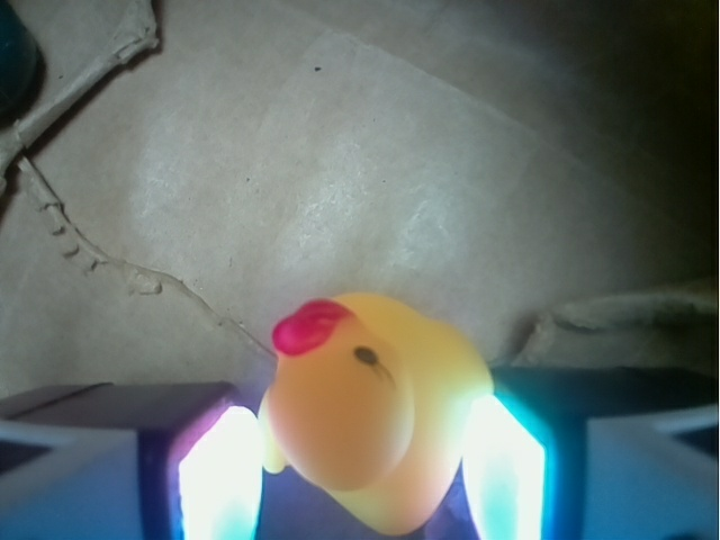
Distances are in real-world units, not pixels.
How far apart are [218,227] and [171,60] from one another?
39mm

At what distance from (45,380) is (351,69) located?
8.7 centimetres

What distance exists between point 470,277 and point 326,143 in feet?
0.123

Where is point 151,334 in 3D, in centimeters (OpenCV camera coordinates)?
(-3.6, 1.1, 6.9)

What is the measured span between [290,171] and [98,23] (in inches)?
2.30

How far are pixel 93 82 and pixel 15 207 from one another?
31mm

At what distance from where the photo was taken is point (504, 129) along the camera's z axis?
0.071 m

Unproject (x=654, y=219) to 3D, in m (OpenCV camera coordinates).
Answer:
(0.060, -0.011, 0.067)

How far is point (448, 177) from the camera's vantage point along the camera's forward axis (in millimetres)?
70

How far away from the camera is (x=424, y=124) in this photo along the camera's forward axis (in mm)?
72

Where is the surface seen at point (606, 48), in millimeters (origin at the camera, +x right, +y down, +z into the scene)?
(52, -45, 67)

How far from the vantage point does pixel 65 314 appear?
7.0cm

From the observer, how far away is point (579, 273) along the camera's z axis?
0.067 metres

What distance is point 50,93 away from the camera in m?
0.074

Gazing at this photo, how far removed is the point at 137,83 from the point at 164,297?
1.80 inches

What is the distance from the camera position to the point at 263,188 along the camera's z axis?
0.072m

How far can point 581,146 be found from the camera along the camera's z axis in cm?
7.0

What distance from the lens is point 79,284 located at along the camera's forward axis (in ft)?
0.230
